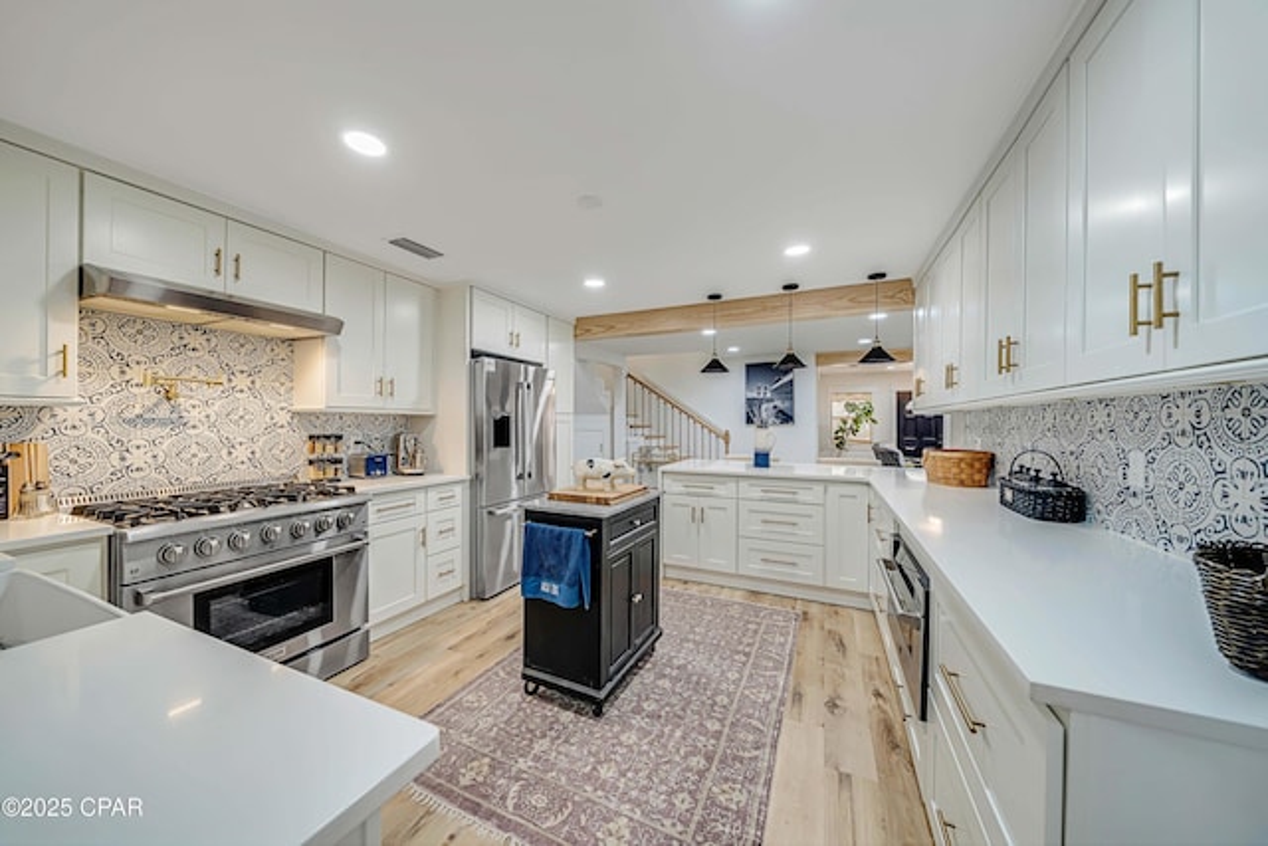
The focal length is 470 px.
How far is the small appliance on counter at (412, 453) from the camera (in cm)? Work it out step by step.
Edge pixels: (410, 432), (410, 475)
True size ≈ 32.3 cm
Apparent size = 475 - 432 = 43 px
Depth = focal length · true size / apparent size = 470 · 32.3 / 43 = 353.0 cm
